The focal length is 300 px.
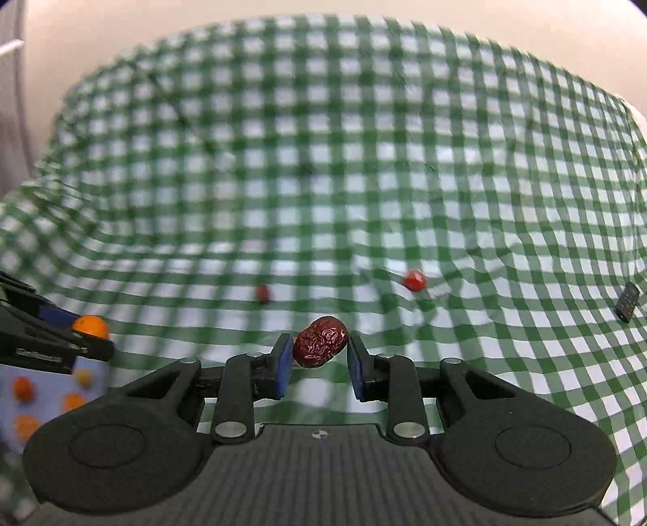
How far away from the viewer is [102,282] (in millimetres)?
442

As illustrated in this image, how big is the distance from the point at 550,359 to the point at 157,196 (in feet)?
2.402

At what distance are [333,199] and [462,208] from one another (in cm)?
24.3

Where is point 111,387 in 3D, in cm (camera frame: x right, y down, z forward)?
(-25.2, 14.1, 28.2)

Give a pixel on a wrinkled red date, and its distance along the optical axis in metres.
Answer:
[321,342], 0.137 metres

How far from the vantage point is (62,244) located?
451 mm

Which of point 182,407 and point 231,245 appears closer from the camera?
point 182,407

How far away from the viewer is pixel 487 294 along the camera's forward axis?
0.409 metres

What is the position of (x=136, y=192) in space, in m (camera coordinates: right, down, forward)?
(-0.381, -0.163, 0.529)

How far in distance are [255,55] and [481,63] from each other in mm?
466

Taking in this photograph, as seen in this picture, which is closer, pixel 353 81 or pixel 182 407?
pixel 182 407

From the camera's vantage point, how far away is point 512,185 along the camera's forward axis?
50.4cm

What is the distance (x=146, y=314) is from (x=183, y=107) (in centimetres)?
40.2

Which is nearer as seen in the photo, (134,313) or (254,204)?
(134,313)

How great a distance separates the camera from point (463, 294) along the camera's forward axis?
0.413 m

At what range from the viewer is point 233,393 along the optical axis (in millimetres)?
73

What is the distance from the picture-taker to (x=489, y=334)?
34.7 centimetres

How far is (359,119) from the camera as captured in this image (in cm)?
51.3
